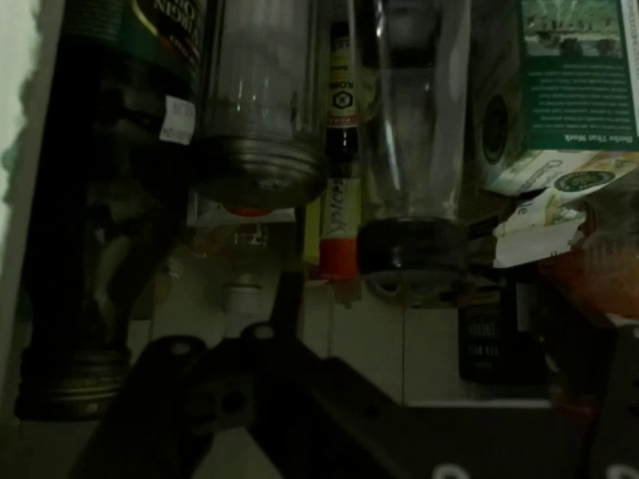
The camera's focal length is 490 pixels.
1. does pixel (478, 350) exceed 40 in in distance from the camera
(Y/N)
N.
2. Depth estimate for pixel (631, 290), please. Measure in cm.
Around 29.1 cm.
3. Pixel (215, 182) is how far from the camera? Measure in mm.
Around 230 mm.
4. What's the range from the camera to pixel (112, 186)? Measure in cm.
Around 17.1 cm.
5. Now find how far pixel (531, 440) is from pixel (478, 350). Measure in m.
Around 0.419 m.
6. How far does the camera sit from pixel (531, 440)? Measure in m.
Around 0.086 m.
